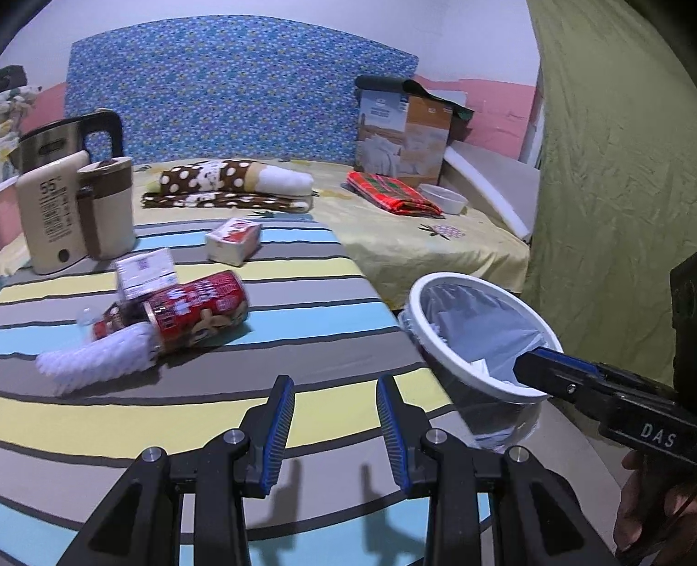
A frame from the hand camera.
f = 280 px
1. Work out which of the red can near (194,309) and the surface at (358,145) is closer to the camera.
The red can near (194,309), by the look of it.
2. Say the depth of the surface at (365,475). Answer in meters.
I'd say 0.152 m.
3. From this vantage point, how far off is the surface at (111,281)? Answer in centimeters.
Roughly 25.7 cm.
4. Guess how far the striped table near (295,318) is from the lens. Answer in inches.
Close to 10.8 in.
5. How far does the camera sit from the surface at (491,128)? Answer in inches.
Its depth is about 44.6 in.
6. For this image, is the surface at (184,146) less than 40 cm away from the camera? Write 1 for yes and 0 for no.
0
